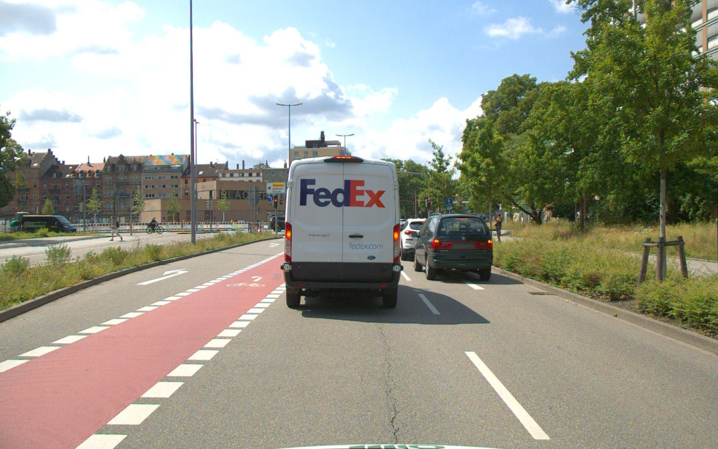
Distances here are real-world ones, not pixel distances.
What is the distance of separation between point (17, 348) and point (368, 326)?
4503 mm

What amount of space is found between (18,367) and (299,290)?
4.89 m

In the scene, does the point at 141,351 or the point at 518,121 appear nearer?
the point at 141,351

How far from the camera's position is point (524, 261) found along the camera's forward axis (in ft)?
55.6

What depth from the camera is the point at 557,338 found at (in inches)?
318

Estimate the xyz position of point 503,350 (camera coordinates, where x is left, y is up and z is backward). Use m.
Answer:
(-1.70, -1.51, -7.40)

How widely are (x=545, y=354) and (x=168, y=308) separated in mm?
6464

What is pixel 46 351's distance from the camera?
701cm

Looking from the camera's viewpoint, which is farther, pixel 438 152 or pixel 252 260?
pixel 438 152

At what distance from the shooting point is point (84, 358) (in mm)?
6658

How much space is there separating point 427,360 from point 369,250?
3.27m

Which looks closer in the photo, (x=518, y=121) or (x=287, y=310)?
(x=287, y=310)

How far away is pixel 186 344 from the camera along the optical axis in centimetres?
751

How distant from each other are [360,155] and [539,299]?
5.08m

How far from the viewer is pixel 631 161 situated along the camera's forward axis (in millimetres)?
10496

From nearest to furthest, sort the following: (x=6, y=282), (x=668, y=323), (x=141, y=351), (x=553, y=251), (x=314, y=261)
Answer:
(x=141, y=351) → (x=668, y=323) → (x=314, y=261) → (x=6, y=282) → (x=553, y=251)

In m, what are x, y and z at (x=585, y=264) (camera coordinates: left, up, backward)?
(-4.69, -0.88, -12.87)

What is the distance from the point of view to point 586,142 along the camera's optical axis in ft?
107

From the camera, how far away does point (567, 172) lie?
37861 millimetres

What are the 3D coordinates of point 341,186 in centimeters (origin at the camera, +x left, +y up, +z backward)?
(38, 54, -988)

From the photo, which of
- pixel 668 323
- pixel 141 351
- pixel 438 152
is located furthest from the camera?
pixel 438 152

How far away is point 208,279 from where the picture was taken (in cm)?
1568

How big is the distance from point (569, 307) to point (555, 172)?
26174 mm
